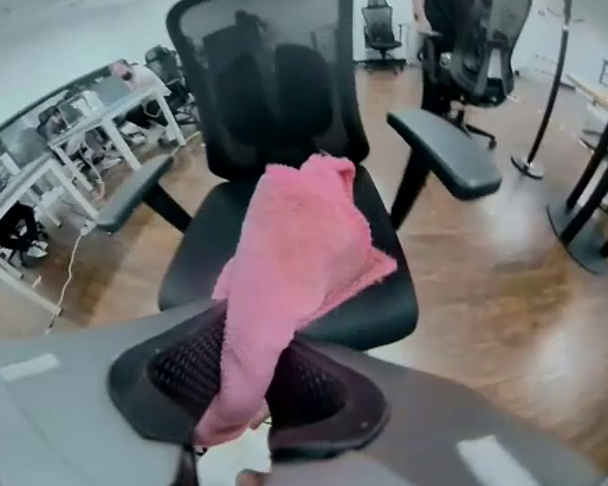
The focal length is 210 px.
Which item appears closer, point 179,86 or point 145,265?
point 145,265

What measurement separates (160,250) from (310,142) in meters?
1.091

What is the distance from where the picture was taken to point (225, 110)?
0.427 metres

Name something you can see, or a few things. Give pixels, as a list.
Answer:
- pink cloth [294, 260]

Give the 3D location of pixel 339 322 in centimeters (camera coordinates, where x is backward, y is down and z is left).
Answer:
(-31.0, 11.6, -5.3)

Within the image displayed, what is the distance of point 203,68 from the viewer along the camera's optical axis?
36.3 centimetres

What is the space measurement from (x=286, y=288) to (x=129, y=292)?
128.0 cm

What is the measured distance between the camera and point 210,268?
396mm

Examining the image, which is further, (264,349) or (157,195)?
(157,195)

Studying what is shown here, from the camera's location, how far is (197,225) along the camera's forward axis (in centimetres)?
47.5

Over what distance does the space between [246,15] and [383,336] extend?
2.256 ft

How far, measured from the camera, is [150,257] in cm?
103.1

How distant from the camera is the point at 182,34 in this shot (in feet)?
0.995

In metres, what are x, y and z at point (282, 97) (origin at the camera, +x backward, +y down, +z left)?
(-0.411, -0.335, 0.037)

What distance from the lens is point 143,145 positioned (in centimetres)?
204.9

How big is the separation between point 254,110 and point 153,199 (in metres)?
0.320

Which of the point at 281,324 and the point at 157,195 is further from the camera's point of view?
the point at 157,195

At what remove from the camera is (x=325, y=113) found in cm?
43.0
